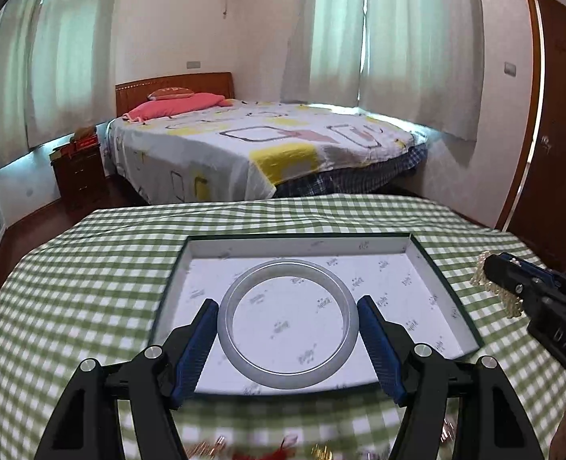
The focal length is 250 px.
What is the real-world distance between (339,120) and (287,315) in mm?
1292

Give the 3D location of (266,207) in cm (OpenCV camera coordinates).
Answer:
(-3.4, -4.5, 49.7)

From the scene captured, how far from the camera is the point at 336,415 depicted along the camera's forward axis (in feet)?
0.538

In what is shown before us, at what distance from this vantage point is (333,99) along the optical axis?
1714 mm

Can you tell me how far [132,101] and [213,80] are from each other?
3.170 feet

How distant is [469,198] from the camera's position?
136.1 centimetres

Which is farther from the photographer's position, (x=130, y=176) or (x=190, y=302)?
(x=130, y=176)

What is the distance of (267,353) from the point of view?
8.55 inches

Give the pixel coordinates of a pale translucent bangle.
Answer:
(245,367)

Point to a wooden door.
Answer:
(558, 132)

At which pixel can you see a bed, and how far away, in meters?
[261,148], 0.598 meters

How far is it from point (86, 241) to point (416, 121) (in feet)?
5.764

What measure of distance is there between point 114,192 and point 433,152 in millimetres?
2564

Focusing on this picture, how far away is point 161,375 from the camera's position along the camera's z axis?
0.206 feet

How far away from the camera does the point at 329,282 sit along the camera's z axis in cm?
13.2

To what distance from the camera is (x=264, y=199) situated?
55.7cm

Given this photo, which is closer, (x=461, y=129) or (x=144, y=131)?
(x=144, y=131)

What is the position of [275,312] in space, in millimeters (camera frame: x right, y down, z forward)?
(-8, 91, 262)

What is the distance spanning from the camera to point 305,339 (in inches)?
9.18

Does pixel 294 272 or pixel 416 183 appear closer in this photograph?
pixel 294 272

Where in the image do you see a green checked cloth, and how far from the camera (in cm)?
(85,276), 28.6 cm

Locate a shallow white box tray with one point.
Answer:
(398,244)

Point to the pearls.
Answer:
[515,307]
